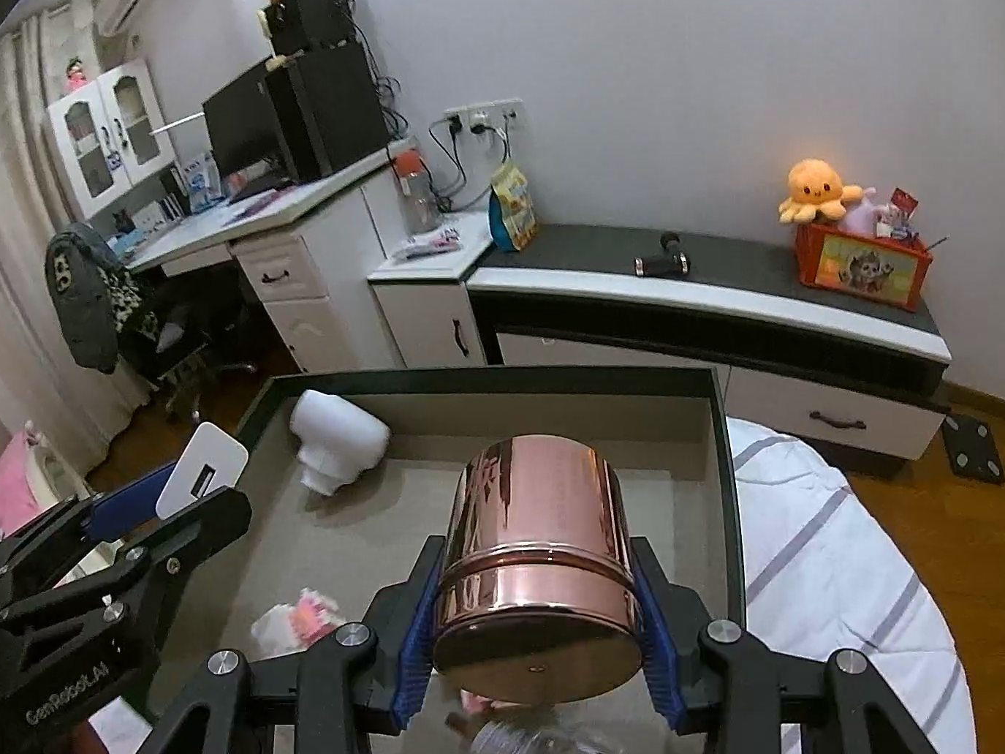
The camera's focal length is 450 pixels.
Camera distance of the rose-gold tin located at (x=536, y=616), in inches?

~3.0 inches

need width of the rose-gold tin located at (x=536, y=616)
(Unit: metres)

~0.039 metres

